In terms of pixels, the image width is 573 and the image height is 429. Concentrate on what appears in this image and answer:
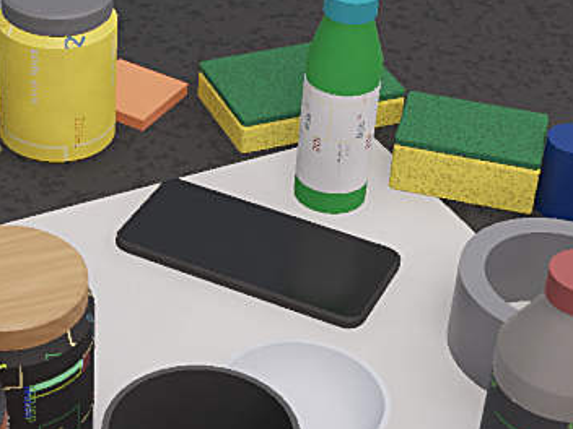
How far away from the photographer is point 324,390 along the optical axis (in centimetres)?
84.0

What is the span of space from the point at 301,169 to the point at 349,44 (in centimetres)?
9.2

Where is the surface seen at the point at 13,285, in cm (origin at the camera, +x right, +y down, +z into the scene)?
(-12.0, 3.1, 71.8)

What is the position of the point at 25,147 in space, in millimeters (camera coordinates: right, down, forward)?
(-158, -41, 987)

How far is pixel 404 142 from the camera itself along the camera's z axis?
975mm

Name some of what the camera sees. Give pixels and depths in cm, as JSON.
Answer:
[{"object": "tile", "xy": [144, 95], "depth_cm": 105.3}, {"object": "sponge", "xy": [469, 151], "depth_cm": 97.0}, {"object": "cylinder", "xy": [568, 173], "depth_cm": 96.9}]

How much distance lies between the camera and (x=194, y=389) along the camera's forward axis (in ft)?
2.399

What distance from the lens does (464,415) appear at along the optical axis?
2.769 ft

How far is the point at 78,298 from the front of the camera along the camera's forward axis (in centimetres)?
71.6

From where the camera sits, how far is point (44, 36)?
0.942m

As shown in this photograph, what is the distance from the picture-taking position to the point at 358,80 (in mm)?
920

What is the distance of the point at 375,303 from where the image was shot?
35.57 inches
